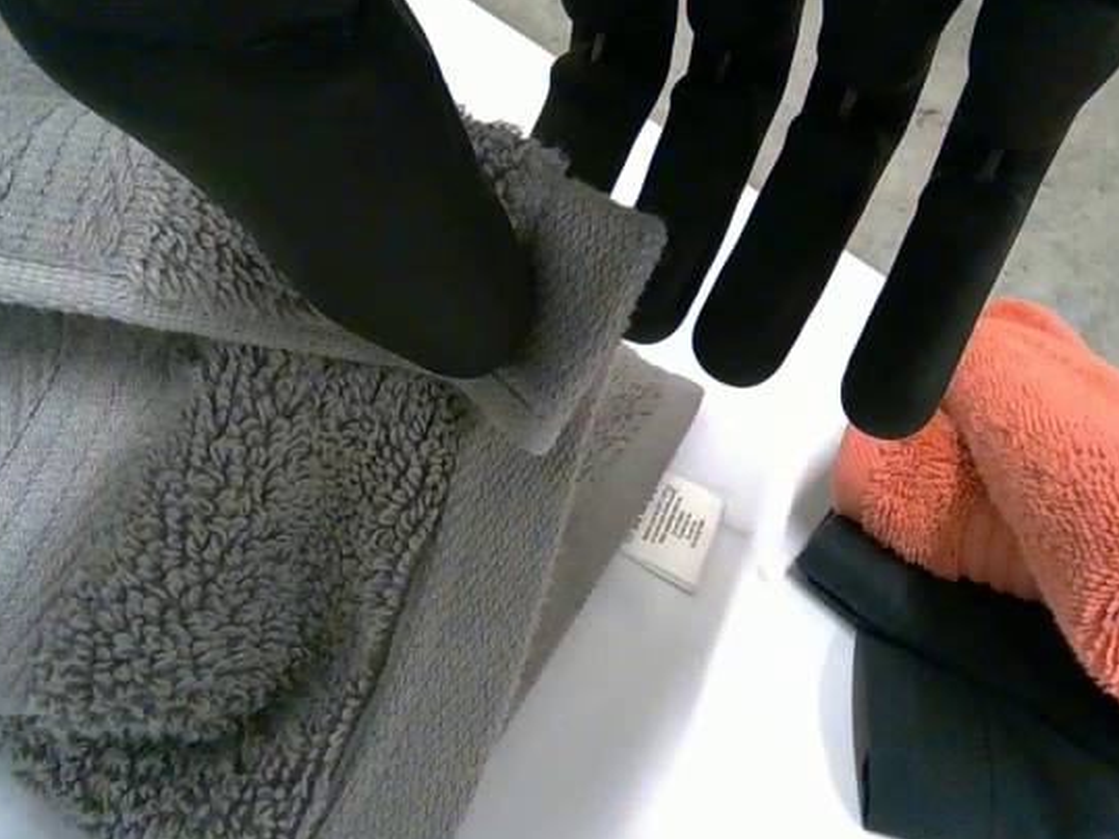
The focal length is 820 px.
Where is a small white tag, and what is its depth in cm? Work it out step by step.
Position in the image: (671, 538)
Edge pixels: (643, 512), (709, 548)
Apparent span = √((709 − 643)² + (548 − 512)²) = 75 px
Actual span ≈ 2.4 cm
Distance = focal length × actual span / apparent span = 820 × 2.4 / 75 = 26.2 cm
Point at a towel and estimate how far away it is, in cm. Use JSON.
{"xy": [1053, 486], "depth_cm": 18.4}
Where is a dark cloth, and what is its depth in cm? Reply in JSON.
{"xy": [1003, 759], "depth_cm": 21.5}
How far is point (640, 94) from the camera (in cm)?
13.0
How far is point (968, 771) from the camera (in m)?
0.213
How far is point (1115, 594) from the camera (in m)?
0.159
